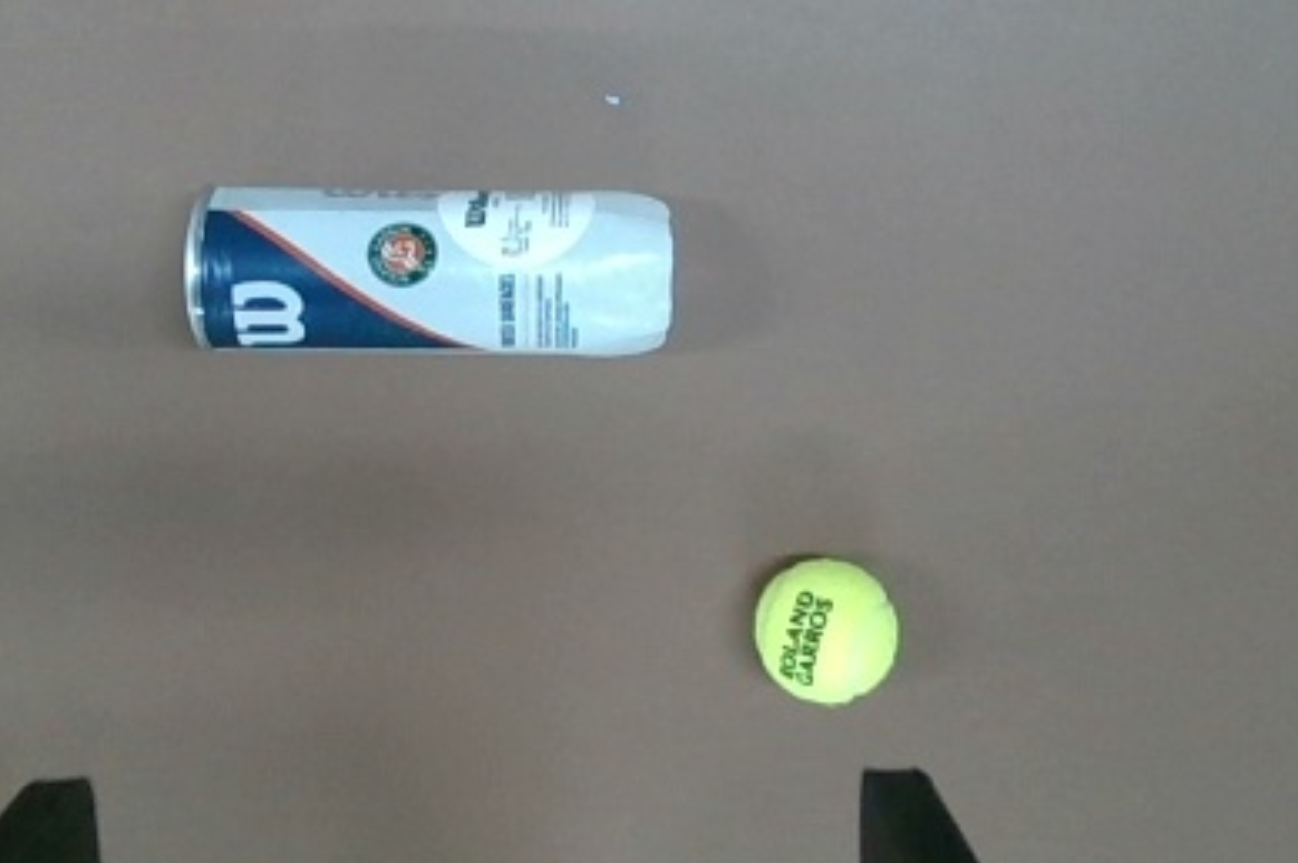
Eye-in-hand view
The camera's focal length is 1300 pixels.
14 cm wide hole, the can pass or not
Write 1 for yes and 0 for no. 1
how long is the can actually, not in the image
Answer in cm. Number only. 21.0
